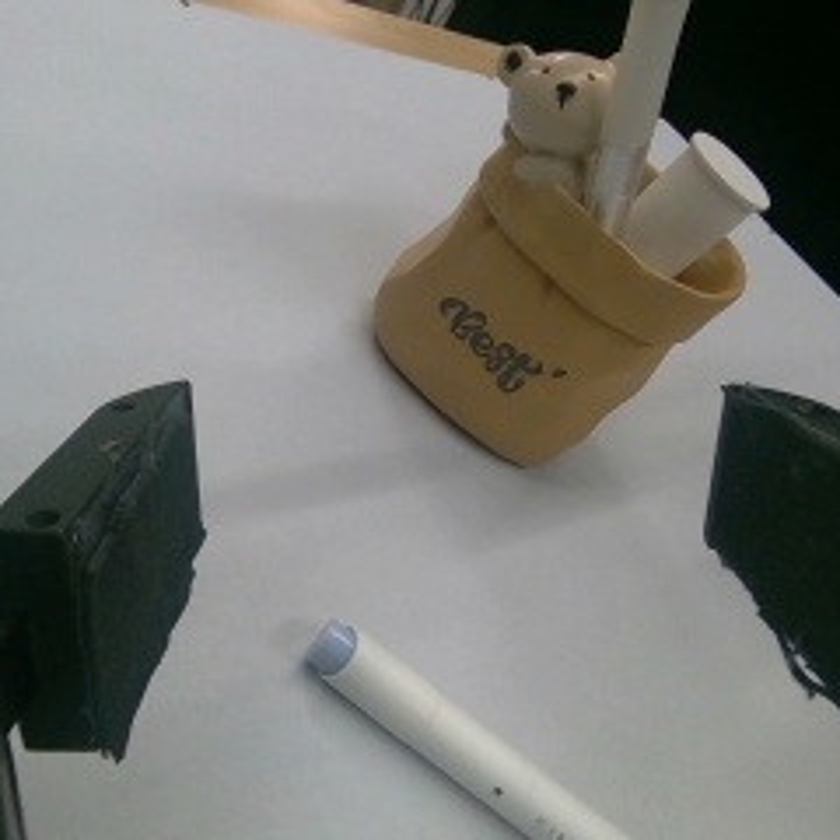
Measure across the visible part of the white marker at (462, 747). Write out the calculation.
Actual span ≈ 1.1 cm
Edge pixels: (445, 770), (479, 726)
Span in the image = √((479 − 445)² + (770 − 726)²) = 56 px
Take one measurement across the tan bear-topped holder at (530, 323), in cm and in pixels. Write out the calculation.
Actual span ≈ 7.0 cm
Edge pixels: (455, 211), (643, 379)
Span in the image = √((643 − 455)² + (379 − 211)²) = 252 px
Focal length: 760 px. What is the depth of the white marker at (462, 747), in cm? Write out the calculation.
Distance = focal length × actual span ÷ span in the image = 760 × 1.1 ÷ 56 = 14.9 cm
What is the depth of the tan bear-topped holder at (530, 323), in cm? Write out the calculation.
Distance = focal length × actual span ÷ span in the image = 760 × 7.0 ÷ 252 = 21.1 cm
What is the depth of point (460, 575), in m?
0.199
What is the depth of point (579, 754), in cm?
18.0
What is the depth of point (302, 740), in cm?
15.2
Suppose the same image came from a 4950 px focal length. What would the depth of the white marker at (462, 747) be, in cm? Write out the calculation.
Distance = focal length × actual span ÷ span in the image = 4950 × 1.1 ÷ 56 = 97.2 cm
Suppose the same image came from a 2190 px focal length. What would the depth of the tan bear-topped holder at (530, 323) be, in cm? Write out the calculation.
Distance = focal length × actual span ÷ span in the image = 2190 × 7.0 ÷ 252 = 60.8 cm
